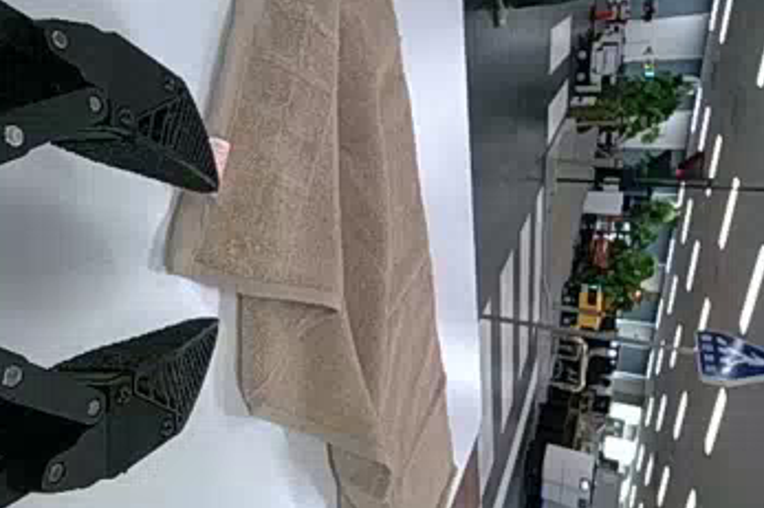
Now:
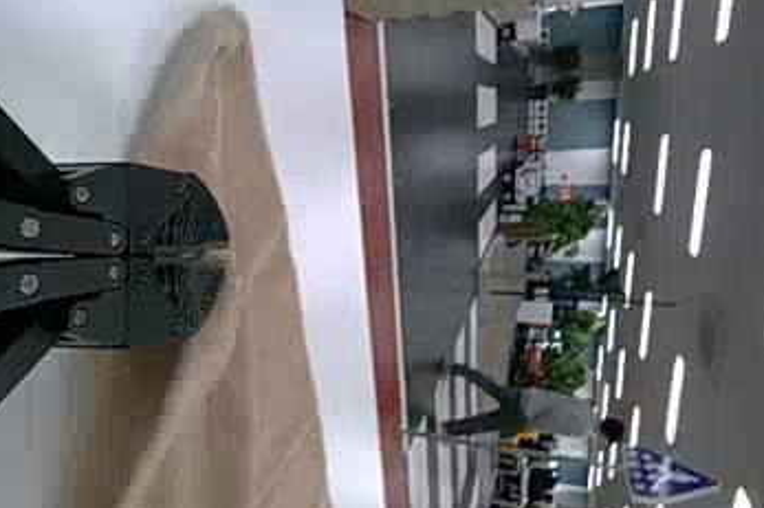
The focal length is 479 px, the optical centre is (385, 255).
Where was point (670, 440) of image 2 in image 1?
[743, 332]
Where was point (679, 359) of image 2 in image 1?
[763, 248]
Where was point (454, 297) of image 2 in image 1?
[521, 185]
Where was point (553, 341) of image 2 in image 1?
[621, 234]
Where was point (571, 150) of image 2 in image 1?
[659, 18]
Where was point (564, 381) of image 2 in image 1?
[631, 272]
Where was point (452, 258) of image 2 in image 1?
[520, 143]
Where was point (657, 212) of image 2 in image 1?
[760, 83]
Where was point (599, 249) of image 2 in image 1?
[682, 134]
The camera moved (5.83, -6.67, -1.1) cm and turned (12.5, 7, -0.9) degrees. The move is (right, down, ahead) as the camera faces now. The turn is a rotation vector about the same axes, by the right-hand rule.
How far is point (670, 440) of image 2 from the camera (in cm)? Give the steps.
Same point in image 1: (743, 332)
Lens distortion: small
Without the rotation = (743, 332) rotated by (-12.5, -7, 0.9) degrees = (675, 439)
Shift in x = 675 - 670 = 5 px, too small to triangulate
Depth ≈ 624.9 cm
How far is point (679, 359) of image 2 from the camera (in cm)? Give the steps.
Same point in image 1: (763, 248)
Lens distortion: small
Without the rotation = (763, 248) rotated by (-12.5, -7, 0.9) degrees = (682, 355)
Shift in y = 355 - 359 = -4 px, too small to triangulate
Depth ≈ 614.5 cm
